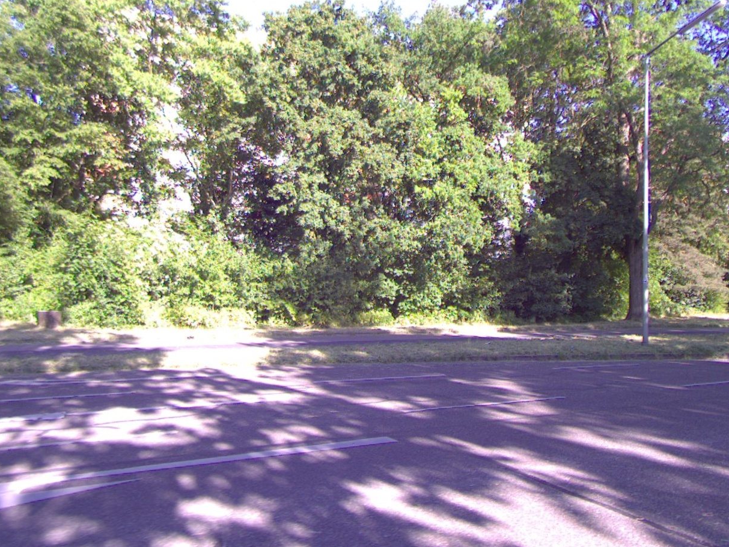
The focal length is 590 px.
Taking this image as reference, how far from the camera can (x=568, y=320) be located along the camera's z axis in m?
25.5

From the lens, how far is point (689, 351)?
17.6 meters

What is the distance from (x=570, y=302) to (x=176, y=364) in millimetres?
22328

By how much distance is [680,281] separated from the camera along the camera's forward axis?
37516 mm

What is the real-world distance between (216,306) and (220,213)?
7.06 m

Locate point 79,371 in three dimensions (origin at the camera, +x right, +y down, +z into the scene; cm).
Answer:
(-516, 170, 1039)

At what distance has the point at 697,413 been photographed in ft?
25.0

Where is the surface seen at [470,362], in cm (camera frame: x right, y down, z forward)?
(233, 190, 1324)

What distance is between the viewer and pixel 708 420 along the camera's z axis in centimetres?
718

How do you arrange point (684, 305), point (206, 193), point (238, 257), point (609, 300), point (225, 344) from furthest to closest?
point (684, 305), point (609, 300), point (206, 193), point (238, 257), point (225, 344)

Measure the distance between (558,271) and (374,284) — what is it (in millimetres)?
8739

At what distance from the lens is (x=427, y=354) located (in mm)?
14599

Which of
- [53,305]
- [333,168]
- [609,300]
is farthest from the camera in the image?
[609,300]

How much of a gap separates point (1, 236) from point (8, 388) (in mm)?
18441

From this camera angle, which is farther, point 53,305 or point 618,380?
point 53,305

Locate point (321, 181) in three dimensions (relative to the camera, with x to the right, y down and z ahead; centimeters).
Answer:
(-171, -350, 2336)

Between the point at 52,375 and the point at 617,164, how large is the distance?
26742mm

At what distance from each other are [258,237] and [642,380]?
67.6ft

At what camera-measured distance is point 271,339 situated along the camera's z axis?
15749 mm

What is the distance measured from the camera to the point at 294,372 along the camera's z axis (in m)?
10.8

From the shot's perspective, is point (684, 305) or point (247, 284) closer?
point (247, 284)

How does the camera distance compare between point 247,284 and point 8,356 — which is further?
point 247,284

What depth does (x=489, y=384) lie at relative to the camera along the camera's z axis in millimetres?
9993
